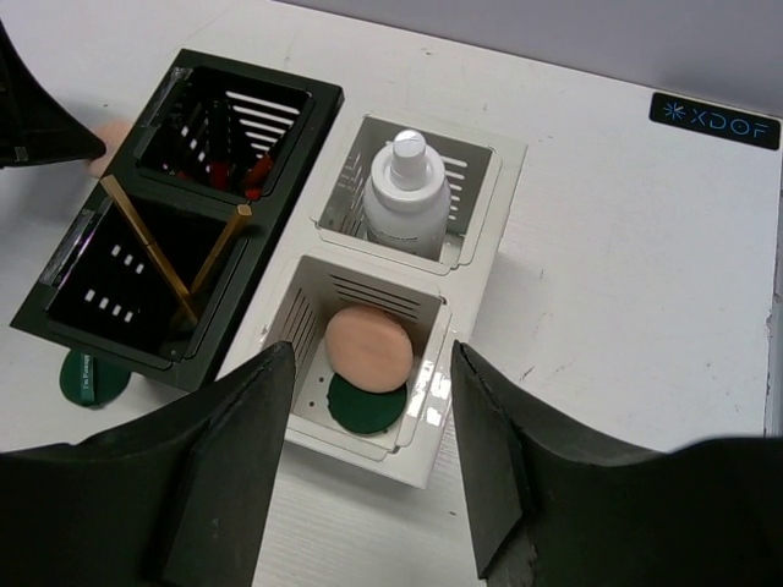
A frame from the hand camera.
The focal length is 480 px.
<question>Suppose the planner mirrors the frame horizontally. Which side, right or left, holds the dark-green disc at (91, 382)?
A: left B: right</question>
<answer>B</answer>
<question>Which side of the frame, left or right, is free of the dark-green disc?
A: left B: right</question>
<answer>B</answer>
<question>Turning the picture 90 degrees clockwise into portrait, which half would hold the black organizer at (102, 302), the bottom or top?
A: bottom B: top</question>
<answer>B</answer>
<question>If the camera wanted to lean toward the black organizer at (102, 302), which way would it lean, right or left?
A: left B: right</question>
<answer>A</answer>
